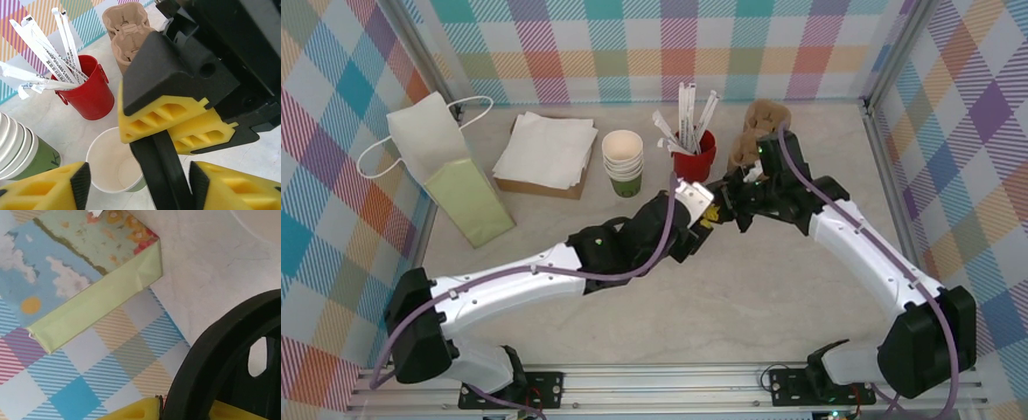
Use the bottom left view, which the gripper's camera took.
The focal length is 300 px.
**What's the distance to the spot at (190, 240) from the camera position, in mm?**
That's 453 millimeters.

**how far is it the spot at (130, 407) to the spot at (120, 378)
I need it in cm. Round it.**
roughly 70 centimeters

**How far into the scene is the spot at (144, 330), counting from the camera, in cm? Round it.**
The depth is 79 centimeters.

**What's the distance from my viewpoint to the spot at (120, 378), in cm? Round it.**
It's about 77 centimeters away.

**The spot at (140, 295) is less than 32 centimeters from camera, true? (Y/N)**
N

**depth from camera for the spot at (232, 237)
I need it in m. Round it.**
0.36 meters.

